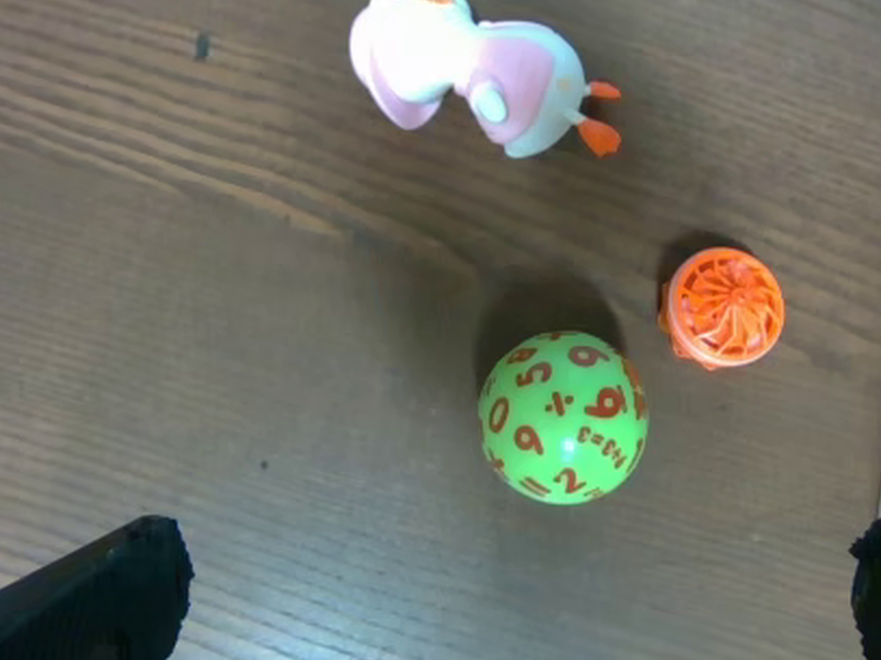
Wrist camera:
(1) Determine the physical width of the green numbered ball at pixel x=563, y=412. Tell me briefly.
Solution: It's about 6.0 cm across.
